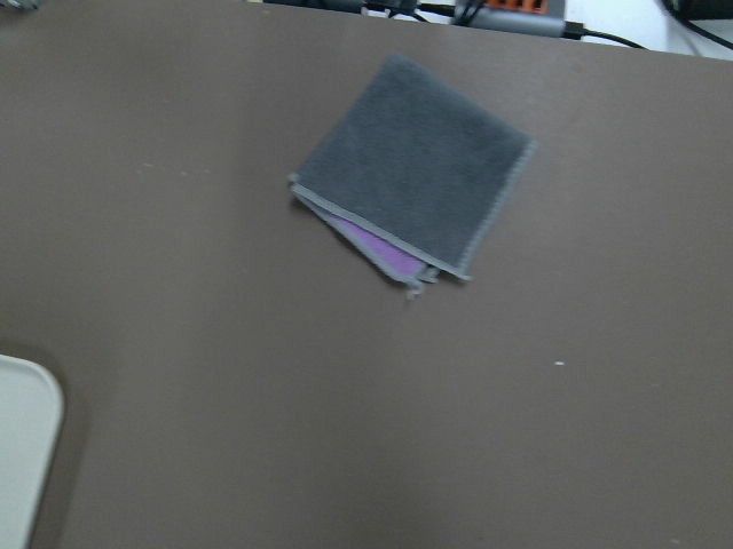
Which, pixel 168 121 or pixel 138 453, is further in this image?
pixel 168 121

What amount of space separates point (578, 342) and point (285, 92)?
0.879 feet

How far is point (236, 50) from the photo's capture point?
15.35 inches

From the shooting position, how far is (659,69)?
36.9 centimetres

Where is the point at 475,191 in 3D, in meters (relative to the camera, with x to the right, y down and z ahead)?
(0.073, -0.055, 0.359)

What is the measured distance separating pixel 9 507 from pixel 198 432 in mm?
137

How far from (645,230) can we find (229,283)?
0.932 feet

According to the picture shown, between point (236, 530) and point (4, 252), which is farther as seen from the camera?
point (4, 252)

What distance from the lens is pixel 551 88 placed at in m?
0.371

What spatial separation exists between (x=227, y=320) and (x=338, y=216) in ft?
0.343

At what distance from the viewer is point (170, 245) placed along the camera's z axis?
14.67 inches

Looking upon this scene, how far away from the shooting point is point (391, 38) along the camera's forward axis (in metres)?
0.383

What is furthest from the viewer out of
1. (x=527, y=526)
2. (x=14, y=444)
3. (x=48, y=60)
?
(x=48, y=60)

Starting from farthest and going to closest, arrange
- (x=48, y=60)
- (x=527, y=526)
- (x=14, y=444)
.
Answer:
(x=48, y=60) > (x=14, y=444) > (x=527, y=526)

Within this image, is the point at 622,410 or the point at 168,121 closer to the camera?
the point at 622,410

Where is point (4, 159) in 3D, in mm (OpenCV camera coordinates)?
(-268, -84, 389)

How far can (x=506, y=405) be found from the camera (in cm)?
34.5

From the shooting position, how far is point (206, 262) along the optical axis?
370 millimetres

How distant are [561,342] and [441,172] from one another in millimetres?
139

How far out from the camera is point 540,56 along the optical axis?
0.375 metres

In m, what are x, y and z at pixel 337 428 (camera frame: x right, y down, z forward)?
(-0.020, 0.103, 0.350)

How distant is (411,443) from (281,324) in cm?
11.7

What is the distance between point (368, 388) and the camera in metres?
0.352
